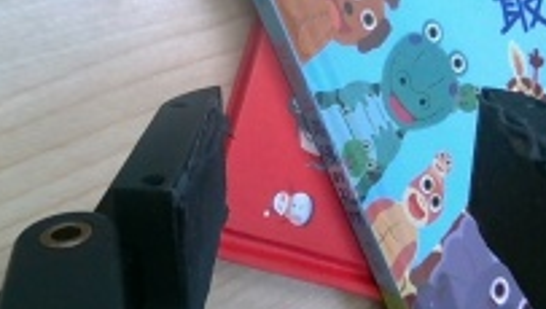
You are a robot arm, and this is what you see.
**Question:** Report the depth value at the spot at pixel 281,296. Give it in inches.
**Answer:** Estimated at 7.3 inches.

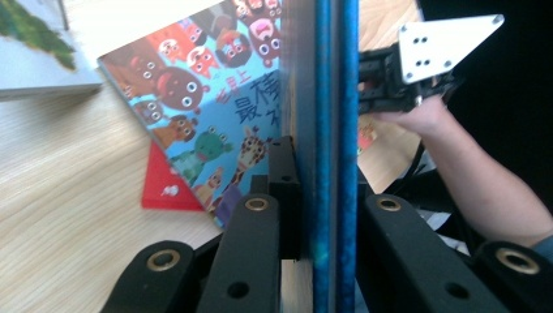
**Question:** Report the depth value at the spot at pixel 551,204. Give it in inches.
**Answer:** Estimated at 15.0 inches.

